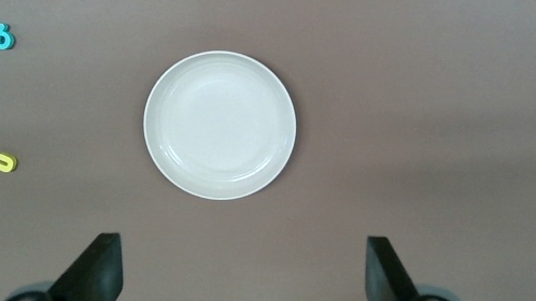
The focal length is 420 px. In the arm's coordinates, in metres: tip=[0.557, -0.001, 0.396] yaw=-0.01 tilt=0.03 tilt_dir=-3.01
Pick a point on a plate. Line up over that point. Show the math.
Plate: at (219, 116)
Spot straight below the gripper: (272, 104)
Offset right in the picture ≈ -0.073 m
Offset up in the picture ≈ -0.018 m
Picture right, in the arm's axes = (cos(yaw), sin(yaw)) = (cos(-0.01), sin(-0.01)) = (1.000, -0.010)
Picture up, in the arm's axes = (-sin(yaw), cos(yaw)) = (0.010, 1.000)
Move = offset right × picture right + offset up × picture up = -0.073 × (1.000, -0.010) + (-0.018) × (0.010, 1.000) = (-0.073, -0.017) m
New position = tip + move = (0.557, -0.001) + (-0.073, -0.017) = (0.484, -0.018) m
Distance to move = √((-0.073)² + (-0.017)²) = 0.075 m
Already lined up (within 0.02 m)? 0.075 ≥ 0.02, so no
